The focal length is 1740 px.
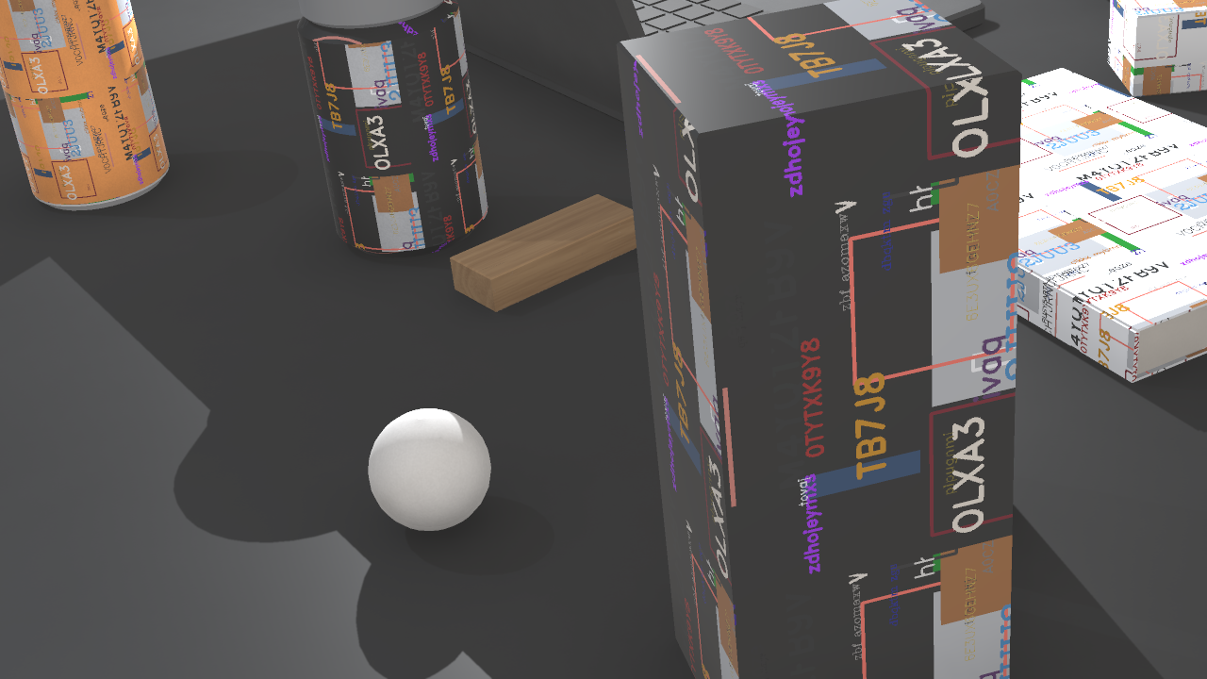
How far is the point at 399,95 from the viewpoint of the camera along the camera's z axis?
70.9cm

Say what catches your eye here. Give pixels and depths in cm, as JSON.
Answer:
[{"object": "ball", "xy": [429, 470], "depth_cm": 54.8}]

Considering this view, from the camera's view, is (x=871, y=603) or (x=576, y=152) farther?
(x=576, y=152)

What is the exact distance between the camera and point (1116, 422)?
58.8cm

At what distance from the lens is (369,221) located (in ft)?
2.423

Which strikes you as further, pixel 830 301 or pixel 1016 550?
pixel 1016 550

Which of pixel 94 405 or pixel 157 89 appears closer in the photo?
pixel 94 405

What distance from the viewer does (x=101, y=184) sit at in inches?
32.27

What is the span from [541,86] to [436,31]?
0.207 metres

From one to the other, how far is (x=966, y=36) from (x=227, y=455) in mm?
333

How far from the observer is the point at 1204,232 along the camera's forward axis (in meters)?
0.654

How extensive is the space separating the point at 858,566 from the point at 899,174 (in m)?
0.105

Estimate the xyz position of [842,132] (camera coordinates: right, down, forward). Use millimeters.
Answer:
(51, -45, 375)

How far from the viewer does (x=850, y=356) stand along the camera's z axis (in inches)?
15.86

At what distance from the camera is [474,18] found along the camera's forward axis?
926mm

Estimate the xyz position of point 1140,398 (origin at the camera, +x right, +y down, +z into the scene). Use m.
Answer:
(0.185, 0.020, 0.599)

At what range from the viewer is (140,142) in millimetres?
825

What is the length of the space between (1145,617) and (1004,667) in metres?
0.063
